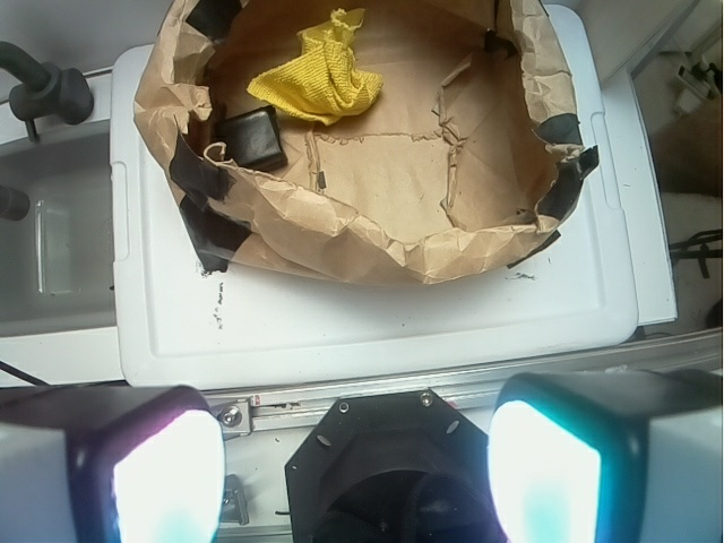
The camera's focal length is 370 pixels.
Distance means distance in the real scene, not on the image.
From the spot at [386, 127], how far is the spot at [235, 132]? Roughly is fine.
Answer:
0.13 metres
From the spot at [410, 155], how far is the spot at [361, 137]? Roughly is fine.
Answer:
0.05 metres
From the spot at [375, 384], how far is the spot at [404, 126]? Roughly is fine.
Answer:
0.23 metres
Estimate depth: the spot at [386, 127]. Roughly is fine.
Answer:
0.33 metres
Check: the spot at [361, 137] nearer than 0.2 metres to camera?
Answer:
no
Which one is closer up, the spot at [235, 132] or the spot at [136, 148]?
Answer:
the spot at [235, 132]
